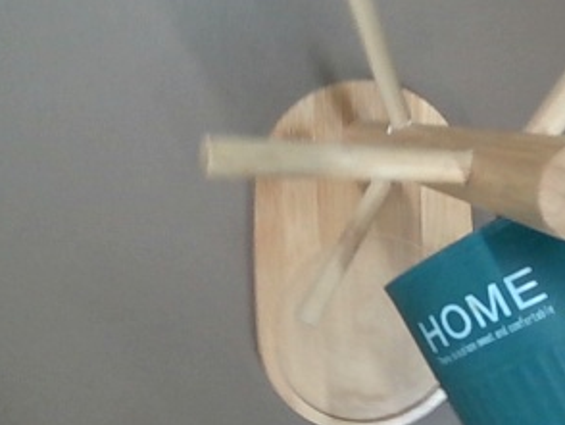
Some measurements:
* **distance from camera to the spot at pixel (373, 356):** 46.1 cm
* **measured distance the spot at pixel (221, 420) to the spot at pixel (233, 154):** 31.8 cm
* **the spot at pixel (97, 2) range from camera:** 43.0 cm
* **nearer of the spot at pixel (233, 154) and the spot at pixel (383, 387):** The spot at pixel (233, 154)
* **the spot at pixel (123, 29) depth estimate:** 43.3 cm
